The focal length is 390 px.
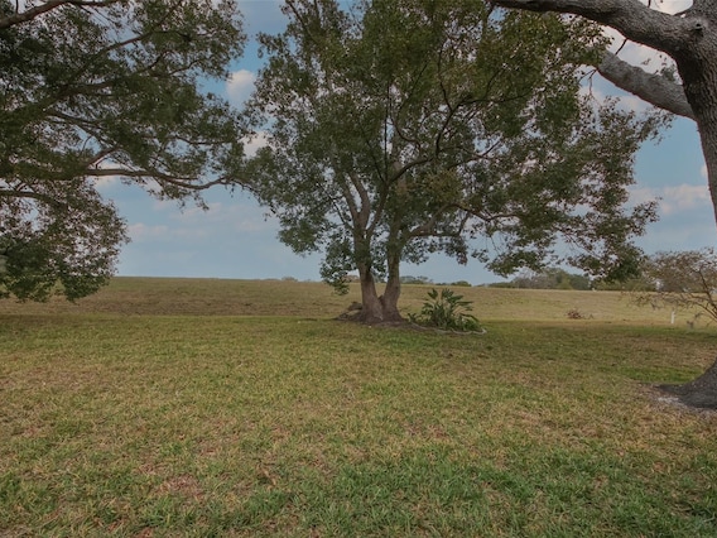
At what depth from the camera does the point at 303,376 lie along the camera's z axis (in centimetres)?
487

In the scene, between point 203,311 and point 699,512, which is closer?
point 699,512

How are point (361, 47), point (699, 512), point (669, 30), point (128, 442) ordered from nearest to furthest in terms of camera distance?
point (699, 512) → point (128, 442) → point (669, 30) → point (361, 47)

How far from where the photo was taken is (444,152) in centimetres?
862

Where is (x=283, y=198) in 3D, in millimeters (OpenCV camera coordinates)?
(-1809, -1693, 9552)

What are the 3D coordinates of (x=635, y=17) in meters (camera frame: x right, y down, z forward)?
(2.74, -2.49, 3.88)

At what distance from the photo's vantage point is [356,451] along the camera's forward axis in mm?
2793

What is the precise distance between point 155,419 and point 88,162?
8914mm

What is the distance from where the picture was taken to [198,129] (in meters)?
9.86

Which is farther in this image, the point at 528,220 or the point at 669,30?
the point at 528,220

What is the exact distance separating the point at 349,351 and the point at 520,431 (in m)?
3.66

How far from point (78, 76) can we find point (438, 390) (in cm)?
969

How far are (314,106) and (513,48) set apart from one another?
17.1 ft

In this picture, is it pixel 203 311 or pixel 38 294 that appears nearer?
pixel 38 294

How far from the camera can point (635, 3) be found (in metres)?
3.90

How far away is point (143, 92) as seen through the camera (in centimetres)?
868

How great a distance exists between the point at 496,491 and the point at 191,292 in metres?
20.8

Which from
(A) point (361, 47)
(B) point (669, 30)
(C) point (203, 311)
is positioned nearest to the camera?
(B) point (669, 30)

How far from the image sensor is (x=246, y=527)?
6.38ft

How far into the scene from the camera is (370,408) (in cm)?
374

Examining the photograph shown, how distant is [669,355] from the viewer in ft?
25.4

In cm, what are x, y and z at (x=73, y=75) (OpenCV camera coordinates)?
(-600, -408, 836)

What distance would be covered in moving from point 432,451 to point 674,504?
1400mm
